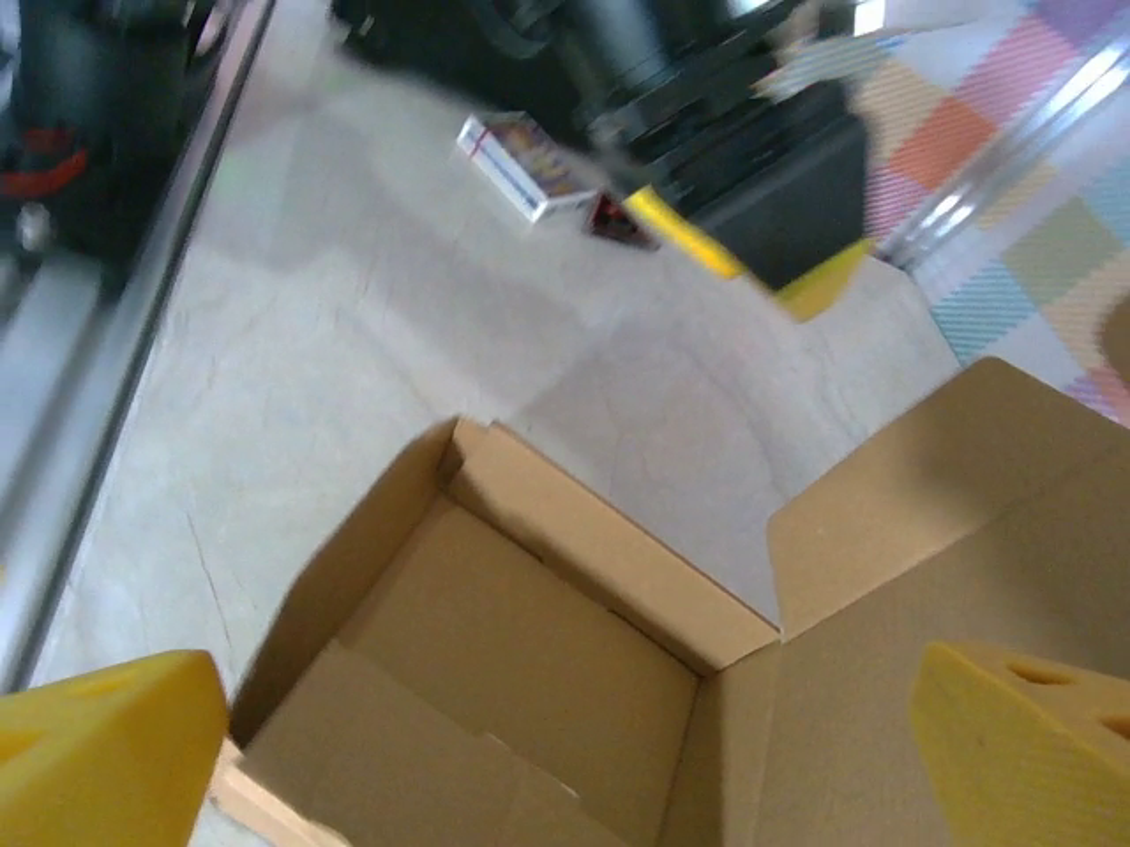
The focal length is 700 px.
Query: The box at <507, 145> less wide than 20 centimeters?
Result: yep
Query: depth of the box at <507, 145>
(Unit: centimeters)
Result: 48.9 centimeters
